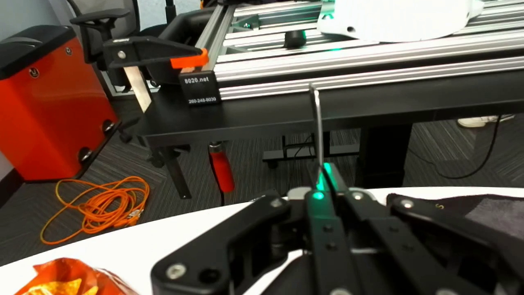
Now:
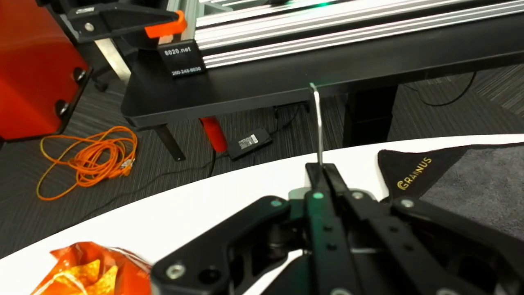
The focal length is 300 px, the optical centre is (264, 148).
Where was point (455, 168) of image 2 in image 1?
[471, 216]
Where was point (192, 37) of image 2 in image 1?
[211, 69]
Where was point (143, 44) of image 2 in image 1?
[168, 78]
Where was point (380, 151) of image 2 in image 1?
[389, 195]
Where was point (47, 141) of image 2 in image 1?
[63, 184]
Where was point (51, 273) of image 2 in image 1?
[27, 285]
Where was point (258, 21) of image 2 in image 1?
[274, 59]
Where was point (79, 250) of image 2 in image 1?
[63, 266]
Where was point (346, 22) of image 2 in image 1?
[356, 66]
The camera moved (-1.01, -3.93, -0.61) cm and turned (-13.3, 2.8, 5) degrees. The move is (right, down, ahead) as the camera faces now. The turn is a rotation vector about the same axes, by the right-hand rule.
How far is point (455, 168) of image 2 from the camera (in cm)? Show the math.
Same point in image 1: (471, 216)
Lens distortion: small
With the camera's turn undone = (471, 216) rotated by (13.3, -2.8, -5) degrees = (449, 128)
Disparity in y = 128 - 168 = -40 px
Pixels from centre = 128 - 148 = -20 px
Depth = (focal length · move down - pixels from centre · move ahead) / disparity = (300 · (-3.93) - (-20) · (-0.61)) / (-40) = (-1179 - 12.2) / (-40) = -1191.2 / (-40) = 29.8 cm
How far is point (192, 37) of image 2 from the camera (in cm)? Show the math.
Same point in image 1: (211, 69)
Lens distortion: small
With the camera's turn undone = (211, 69) rotated by (13.3, -2.8, -5) degrees = (179, -7)
Disparity in y = -7 - 37 = -44 px
Pixels from centre = -7 - 148 = -155 px
Depth = (focal length · move down - pixels from centre · move ahead) / disparity = (300 · (-3.93) - (-155) · (-0.61)) / (-44) = (-1179 - 94.55) / (-44) = -1273.55 / (-44) = 28.9 cm
